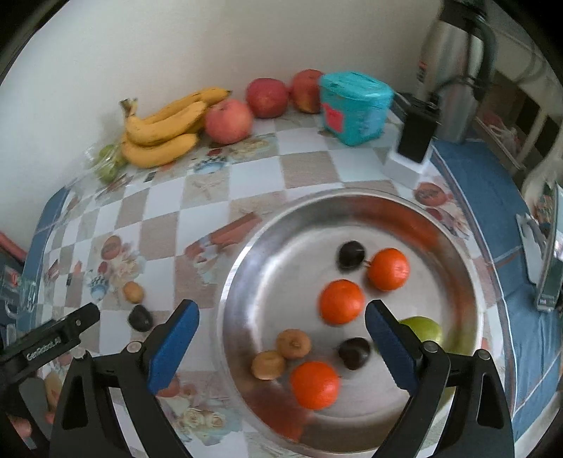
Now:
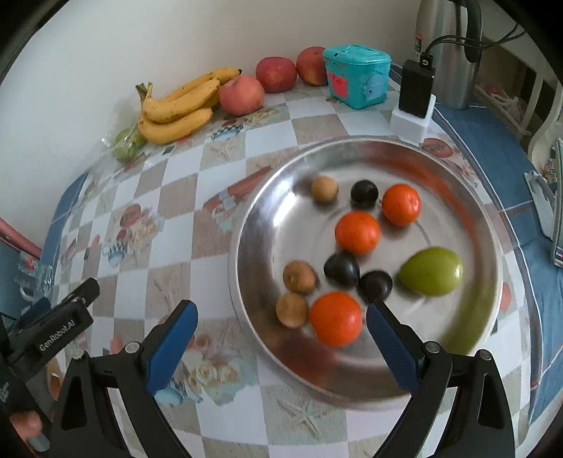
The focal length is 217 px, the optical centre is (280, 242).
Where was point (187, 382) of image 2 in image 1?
[176, 424]
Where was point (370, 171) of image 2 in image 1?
[359, 226]
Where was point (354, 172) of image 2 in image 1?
[344, 227]
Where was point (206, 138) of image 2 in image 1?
[189, 170]
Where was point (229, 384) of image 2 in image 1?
[215, 429]
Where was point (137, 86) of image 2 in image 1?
[121, 102]
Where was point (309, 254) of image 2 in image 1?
[291, 319]
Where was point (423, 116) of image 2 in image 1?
[420, 161]
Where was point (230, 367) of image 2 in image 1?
[216, 415]
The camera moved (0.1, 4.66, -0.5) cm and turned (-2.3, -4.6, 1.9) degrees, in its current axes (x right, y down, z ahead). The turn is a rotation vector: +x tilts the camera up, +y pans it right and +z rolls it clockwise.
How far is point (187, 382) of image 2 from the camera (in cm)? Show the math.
Same point in image 1: (176, 424)
Lens distortion: too large to triangulate
Depth by eye: about 15.8 cm
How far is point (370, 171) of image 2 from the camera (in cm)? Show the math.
Same point in image 1: (359, 226)
Lens distortion: too large to triangulate
Depth by eye: about 19.9 cm
